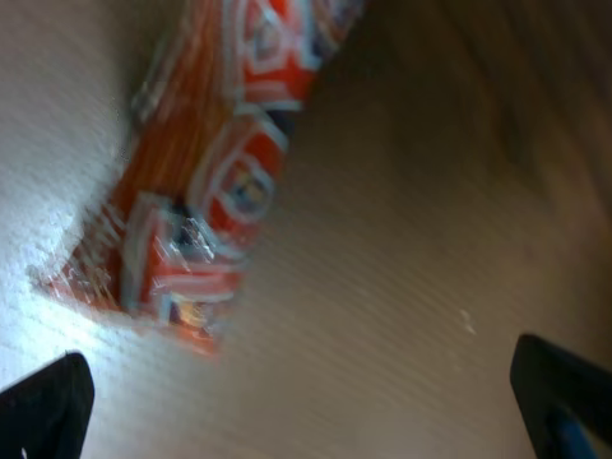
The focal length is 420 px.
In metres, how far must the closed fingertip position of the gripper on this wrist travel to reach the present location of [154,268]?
0.040

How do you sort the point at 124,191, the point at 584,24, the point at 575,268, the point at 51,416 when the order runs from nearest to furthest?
the point at 51,416 → the point at 124,191 → the point at 584,24 → the point at 575,268

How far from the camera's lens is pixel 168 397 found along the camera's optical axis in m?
0.144

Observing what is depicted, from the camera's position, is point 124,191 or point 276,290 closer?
point 124,191

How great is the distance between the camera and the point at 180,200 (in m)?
0.091

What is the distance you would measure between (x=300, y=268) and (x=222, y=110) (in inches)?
2.49

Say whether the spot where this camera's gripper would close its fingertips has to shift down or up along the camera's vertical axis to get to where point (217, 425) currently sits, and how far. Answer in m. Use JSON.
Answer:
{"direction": "down", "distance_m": 0.039}

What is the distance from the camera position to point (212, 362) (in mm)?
143

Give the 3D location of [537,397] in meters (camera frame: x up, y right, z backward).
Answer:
(-0.033, 0.045, -0.081)

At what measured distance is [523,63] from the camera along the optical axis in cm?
12.9

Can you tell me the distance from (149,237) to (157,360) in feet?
0.212

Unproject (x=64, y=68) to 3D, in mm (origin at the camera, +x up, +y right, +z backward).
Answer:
(41, -62, -103)

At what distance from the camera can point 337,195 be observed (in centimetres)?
13.1

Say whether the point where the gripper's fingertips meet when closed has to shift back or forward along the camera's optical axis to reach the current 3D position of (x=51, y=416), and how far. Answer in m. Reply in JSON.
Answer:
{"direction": "back", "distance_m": 0.021}

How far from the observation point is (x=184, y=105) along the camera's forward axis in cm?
9.6

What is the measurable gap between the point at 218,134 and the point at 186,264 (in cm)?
3.0

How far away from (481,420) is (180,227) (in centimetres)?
16.2

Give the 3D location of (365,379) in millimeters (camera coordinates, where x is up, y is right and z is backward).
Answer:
(-58, 23, -160)

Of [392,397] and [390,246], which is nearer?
[390,246]

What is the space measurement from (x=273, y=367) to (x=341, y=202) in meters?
0.065

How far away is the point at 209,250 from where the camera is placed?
93mm

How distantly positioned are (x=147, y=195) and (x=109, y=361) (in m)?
0.071

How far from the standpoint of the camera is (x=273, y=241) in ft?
0.433

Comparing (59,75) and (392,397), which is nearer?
(59,75)

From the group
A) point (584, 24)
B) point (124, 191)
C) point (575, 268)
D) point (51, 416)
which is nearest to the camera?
point (51, 416)

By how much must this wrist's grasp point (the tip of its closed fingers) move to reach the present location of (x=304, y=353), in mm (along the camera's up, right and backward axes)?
(-11, 3, -55)

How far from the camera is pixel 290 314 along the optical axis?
0.468 feet
